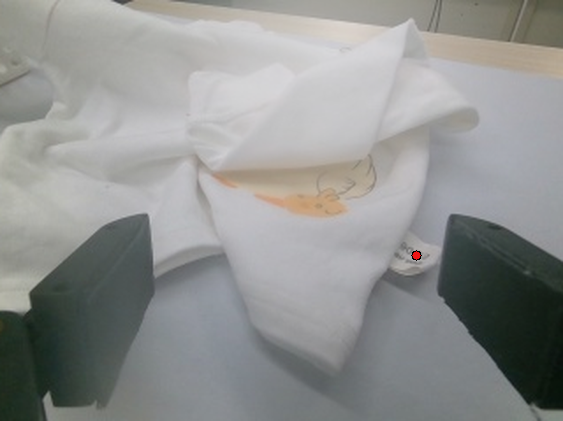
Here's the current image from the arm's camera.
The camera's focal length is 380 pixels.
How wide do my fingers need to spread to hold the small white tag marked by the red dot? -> Close to 0.7 inches.
